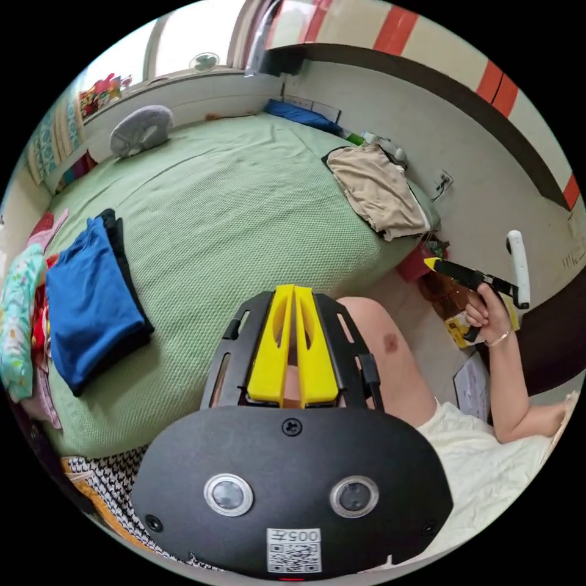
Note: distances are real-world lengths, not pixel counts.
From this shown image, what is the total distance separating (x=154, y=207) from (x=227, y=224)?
253 mm

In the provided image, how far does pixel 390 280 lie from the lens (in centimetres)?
101.6

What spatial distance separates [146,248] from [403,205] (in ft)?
2.28

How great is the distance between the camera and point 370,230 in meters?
0.43

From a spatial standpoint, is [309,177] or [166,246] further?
[309,177]

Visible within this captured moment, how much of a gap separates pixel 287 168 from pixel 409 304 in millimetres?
1037

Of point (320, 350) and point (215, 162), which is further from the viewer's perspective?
point (215, 162)

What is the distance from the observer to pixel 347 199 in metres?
0.47

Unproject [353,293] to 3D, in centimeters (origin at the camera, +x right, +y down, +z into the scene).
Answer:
(14.7, -0.9, 41.9)

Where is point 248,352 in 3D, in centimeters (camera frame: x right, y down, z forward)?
(-2.2, 2.6, 7.6)

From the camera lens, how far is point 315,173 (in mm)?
494

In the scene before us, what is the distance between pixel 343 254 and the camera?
0.38 m

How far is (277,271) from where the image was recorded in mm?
328

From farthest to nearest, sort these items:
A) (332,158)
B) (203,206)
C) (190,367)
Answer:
(332,158)
(203,206)
(190,367)

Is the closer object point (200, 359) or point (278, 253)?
point (200, 359)

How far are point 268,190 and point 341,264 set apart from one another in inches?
11.39

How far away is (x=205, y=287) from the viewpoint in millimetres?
295

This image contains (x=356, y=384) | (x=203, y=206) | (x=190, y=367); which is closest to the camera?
(x=356, y=384)

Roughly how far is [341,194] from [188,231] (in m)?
0.45

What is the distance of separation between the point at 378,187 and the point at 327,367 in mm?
544

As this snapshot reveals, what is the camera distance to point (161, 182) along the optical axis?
38.0 cm

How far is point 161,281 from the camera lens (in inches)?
11.03

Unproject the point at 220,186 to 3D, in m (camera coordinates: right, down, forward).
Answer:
(-0.215, -0.315, 0.403)
